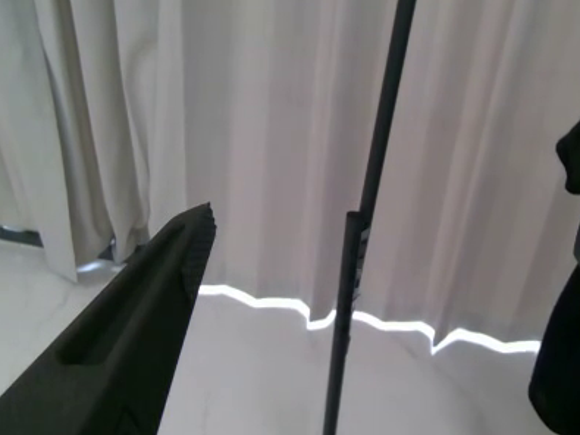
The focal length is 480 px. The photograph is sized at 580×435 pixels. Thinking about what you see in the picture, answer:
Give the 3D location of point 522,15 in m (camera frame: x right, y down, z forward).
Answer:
(0.589, -0.517, 1.146)

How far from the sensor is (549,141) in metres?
1.245

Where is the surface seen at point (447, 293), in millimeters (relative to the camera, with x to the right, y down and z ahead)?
(515, 250, 1496)

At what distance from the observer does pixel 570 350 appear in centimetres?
74.0

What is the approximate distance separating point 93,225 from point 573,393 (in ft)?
5.045

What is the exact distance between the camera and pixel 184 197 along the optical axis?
62.53 inches

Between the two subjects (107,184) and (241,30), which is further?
(107,184)

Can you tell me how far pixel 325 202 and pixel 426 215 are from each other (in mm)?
321

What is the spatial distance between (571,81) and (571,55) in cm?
6.9

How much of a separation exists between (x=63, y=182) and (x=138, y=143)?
26.5cm

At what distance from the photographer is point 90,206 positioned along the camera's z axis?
1686 mm

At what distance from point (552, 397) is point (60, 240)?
1.534m

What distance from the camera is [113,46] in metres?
1.437

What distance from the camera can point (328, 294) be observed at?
1612 millimetres

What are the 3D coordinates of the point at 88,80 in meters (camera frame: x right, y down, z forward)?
(-0.577, -0.398, 1.478)

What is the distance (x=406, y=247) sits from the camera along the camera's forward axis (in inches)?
59.48

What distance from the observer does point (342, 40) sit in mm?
1288

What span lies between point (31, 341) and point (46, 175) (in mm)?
507

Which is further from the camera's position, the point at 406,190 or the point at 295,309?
the point at 295,309

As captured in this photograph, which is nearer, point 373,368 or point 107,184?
point 373,368

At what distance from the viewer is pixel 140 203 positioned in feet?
5.626
